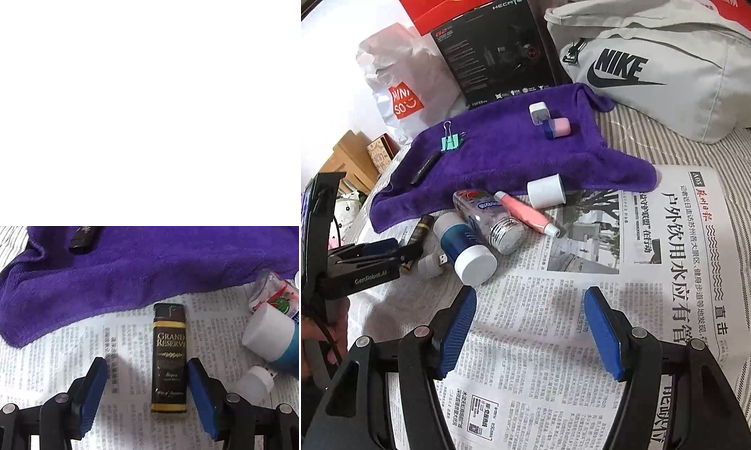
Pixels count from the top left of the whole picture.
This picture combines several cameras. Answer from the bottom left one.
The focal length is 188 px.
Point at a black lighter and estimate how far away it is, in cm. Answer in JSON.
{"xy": [169, 358], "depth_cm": 11.7}
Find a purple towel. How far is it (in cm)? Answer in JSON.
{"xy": [164, 249], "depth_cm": 16.3}
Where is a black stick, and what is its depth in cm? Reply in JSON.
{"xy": [89, 229], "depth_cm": 16.3}
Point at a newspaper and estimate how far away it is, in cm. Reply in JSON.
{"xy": [58, 352], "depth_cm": 12.6}
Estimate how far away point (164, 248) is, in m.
0.16
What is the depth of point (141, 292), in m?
0.13
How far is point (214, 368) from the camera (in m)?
0.12
